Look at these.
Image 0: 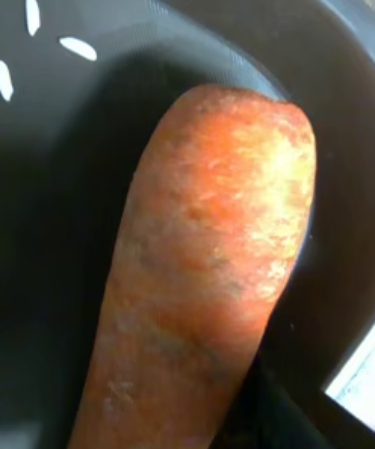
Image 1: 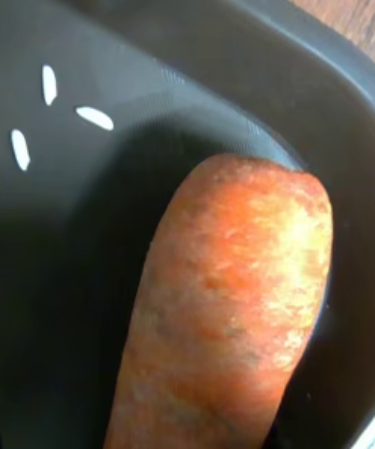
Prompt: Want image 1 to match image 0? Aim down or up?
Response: Down.

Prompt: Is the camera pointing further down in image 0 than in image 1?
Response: Yes.

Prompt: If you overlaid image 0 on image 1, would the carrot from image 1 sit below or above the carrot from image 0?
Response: Below.

